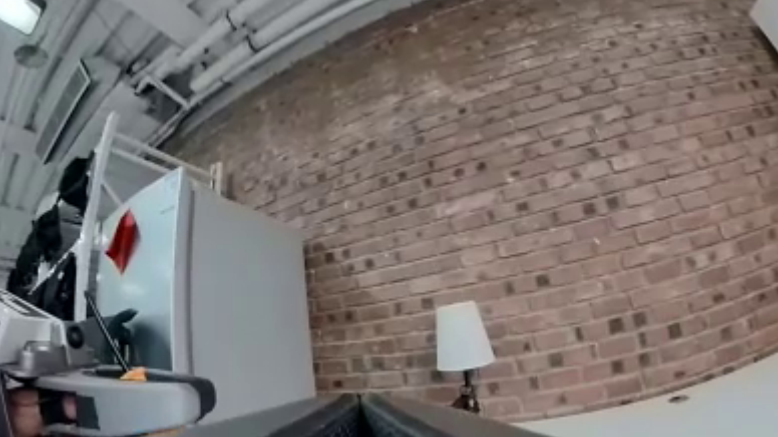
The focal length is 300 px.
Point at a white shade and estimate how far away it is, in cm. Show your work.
Pixel: (462, 335)
Endpoints: (455, 305), (468, 370)
Size in pixels = sqrt((468 - 455)**2 + (370 - 305)**2) = 66 px
Physical size ~ 17.8 cm
Depth = focal length * physical size / size in pixels = 300 * 17.8 / 66 = 80.9 cm
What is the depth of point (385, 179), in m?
1.162
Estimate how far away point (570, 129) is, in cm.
87.6
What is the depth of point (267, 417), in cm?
8.6
